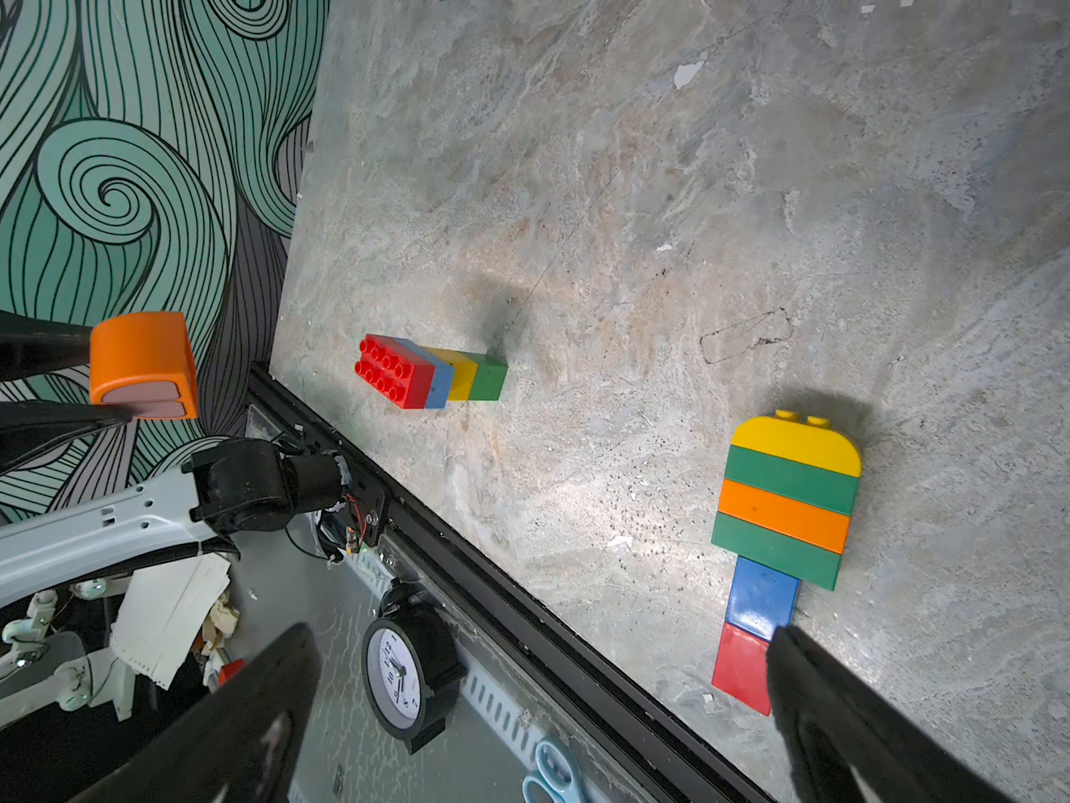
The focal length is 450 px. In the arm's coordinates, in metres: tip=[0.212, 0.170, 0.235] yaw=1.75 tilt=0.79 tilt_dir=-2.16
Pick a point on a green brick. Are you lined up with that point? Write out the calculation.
Green brick: at (798, 559)
Spot straight below the gripper: (746, 512)
Offset right in the picture ≈ 0.025 m
Offset up in the picture ≈ -0.020 m
Picture right, in the arm's axes = (cos(yaw), sin(yaw)) = (cos(1.75), sin(1.75)) = (-0.178, 0.984)
Picture up, in the arm's axes = (-sin(yaw), cos(yaw)) = (-0.984, -0.178)
Move = offset right × picture right + offset up × picture up = 0.025 × (-0.178, 0.984) + (-0.020) × (-0.984, -0.178) = (0.015, 0.028) m
Goal = tip + move = (0.212, 0.170) + (0.015, 0.028) = (0.227, 0.198) m
Distance to move = √(0.015² + 0.028²) = 0.032 m
Lined up (within 0.02 m)? 0.032 ≥ 0.02, so no
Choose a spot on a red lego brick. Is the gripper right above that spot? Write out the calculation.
Red lego brick: at (739, 678)
Spot straight below the gripper: (746, 512)
Offset right in the picture ≈ -0.006 m
Offset up in the picture ≈ -0.089 m
Picture right, in the arm's axes = (cos(yaw), sin(yaw)) = (cos(1.75), sin(1.75)) = (-0.178, 0.984)
Picture up, in the arm's axes = (-sin(yaw), cos(yaw)) = (-0.984, -0.178)
Move = offset right × picture right + offset up × picture up = -0.006 × (-0.178, 0.984) + (-0.089) × (-0.984, -0.178) = (0.089, 0.010) m
Goal = tip + move = (0.212, 0.170) + (0.089, 0.010) = (0.301, 0.180) m
Distance to move = √(0.089² + 0.010²) = 0.090 m
Lined up (within 0.02 m)? 0.090 ≥ 0.02, so no
